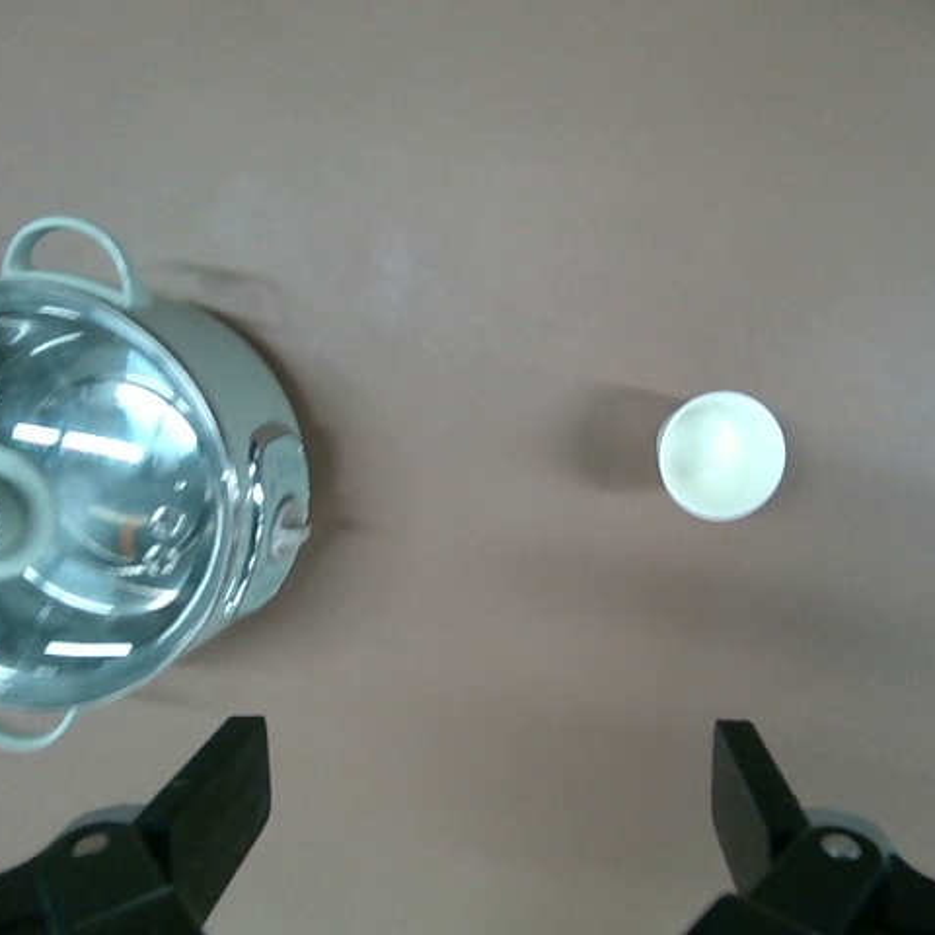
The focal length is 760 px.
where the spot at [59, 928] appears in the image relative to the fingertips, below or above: below
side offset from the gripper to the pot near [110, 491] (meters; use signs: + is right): -0.271
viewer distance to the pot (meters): 0.491
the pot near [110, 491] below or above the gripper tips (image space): above
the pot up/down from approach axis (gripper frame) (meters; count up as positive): 0.023
